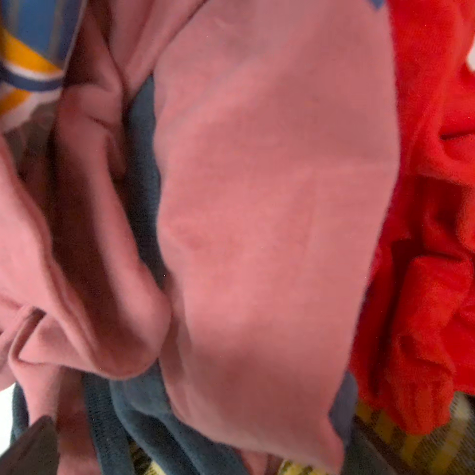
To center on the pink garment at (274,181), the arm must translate right.
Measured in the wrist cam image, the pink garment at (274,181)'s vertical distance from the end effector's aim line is 6.5 centimeters up.
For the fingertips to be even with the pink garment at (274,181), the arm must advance 1.3 centimeters.
